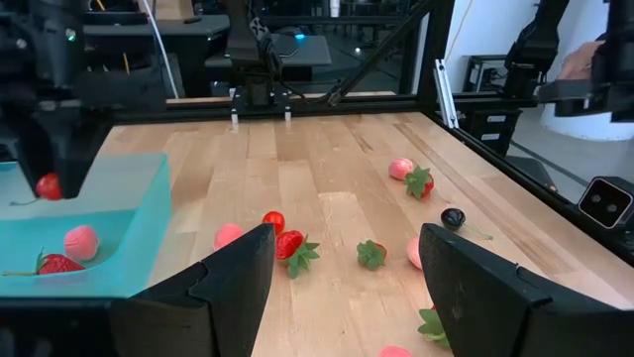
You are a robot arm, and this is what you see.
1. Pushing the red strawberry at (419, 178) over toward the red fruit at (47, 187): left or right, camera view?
left
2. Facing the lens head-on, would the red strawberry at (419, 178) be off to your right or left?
left
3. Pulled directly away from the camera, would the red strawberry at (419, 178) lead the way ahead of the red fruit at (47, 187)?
yes
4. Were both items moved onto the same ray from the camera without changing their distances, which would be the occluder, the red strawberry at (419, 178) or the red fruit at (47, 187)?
the red fruit
